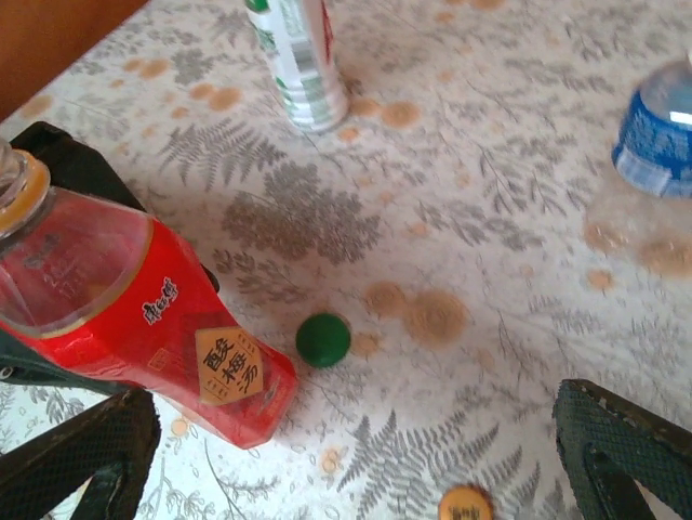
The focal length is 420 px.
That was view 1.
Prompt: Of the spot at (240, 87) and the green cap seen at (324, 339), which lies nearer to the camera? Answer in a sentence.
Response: The green cap seen at (324, 339) is closest.

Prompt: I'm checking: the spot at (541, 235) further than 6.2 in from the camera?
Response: Yes.

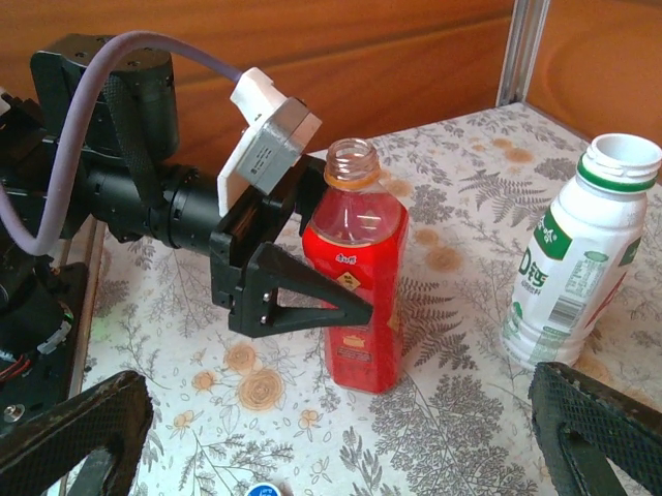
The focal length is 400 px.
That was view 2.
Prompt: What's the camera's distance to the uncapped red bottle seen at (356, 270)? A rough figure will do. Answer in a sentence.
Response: Its depth is about 9 in.

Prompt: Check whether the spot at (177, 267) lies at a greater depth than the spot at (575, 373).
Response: Yes.

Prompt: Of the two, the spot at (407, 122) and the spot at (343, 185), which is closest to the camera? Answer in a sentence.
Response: It looks like the spot at (343, 185) is nearer.

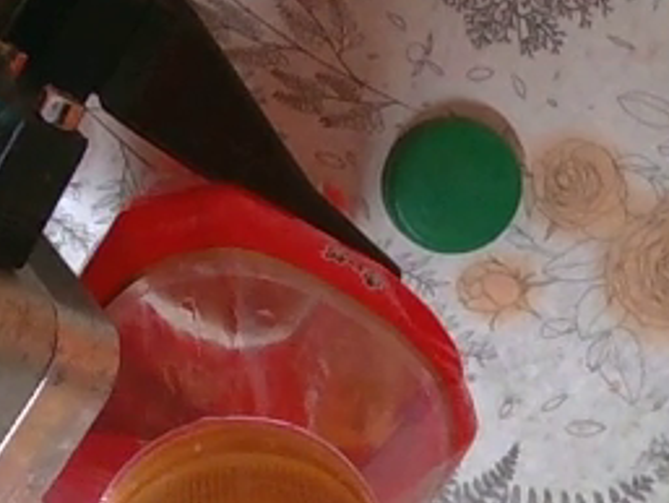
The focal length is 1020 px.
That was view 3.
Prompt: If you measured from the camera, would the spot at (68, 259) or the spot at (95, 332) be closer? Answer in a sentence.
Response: The spot at (95, 332) is closer.

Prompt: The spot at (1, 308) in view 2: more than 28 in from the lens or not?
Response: No.

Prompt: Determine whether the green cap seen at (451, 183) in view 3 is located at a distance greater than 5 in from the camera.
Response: Yes.

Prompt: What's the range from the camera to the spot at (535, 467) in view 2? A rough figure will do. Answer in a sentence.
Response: It's about 11 in away.

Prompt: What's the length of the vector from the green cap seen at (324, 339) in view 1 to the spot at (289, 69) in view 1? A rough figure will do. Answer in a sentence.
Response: That's roughly 9 in.

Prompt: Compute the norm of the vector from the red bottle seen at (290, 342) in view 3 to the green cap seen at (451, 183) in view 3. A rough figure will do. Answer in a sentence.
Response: That's roughly 7 in.

